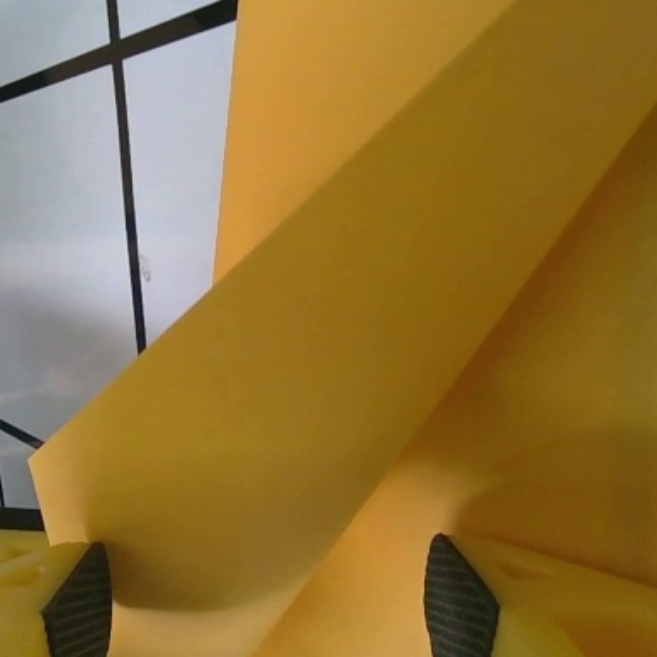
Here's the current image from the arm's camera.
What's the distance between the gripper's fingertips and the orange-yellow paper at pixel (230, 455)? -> 2.2 cm
